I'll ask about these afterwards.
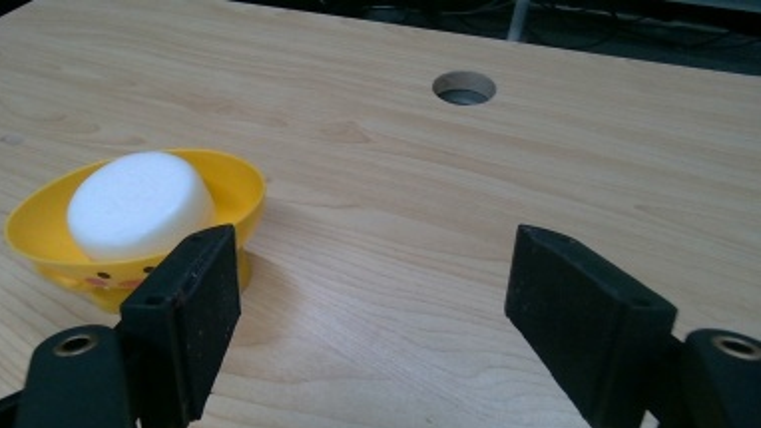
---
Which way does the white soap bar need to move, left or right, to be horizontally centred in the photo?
Right
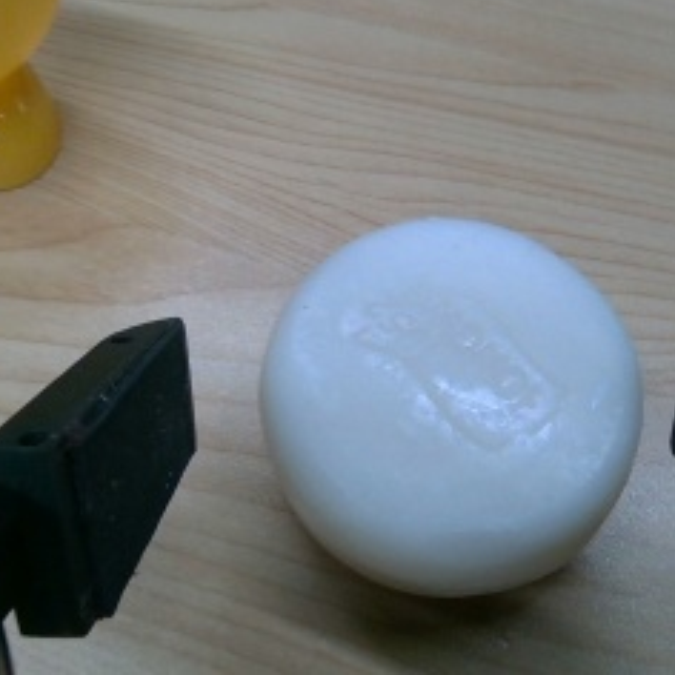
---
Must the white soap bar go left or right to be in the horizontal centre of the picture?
Left
